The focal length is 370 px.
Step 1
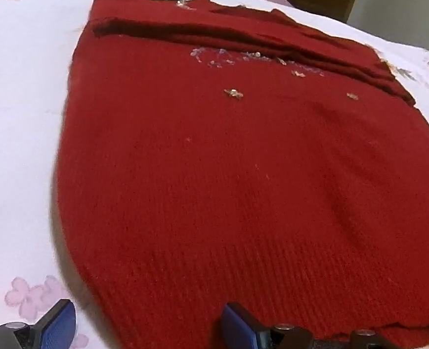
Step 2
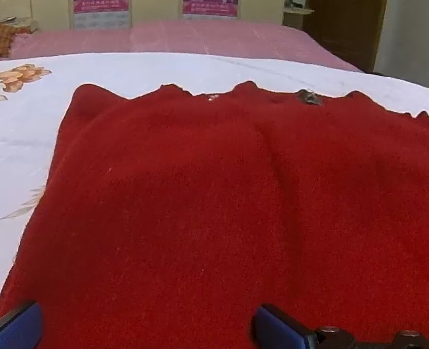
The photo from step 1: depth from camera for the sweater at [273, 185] roughly 23.0 cm
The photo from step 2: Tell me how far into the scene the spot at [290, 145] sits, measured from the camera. roughly 24.0 cm
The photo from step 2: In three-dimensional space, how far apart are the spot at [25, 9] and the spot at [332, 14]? roughly 251.6 cm
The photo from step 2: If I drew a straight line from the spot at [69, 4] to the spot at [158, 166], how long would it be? roughly 255.3 cm
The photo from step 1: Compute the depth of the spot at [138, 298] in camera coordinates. roughly 14.1 cm
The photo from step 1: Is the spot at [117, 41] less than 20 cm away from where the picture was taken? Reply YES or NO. NO
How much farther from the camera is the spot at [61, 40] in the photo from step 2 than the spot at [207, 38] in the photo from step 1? 133.2 cm
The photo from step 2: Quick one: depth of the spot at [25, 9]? roughly 218.5 cm
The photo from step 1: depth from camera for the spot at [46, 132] roughly 22.8 cm
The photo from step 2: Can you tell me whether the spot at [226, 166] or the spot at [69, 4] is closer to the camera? the spot at [226, 166]
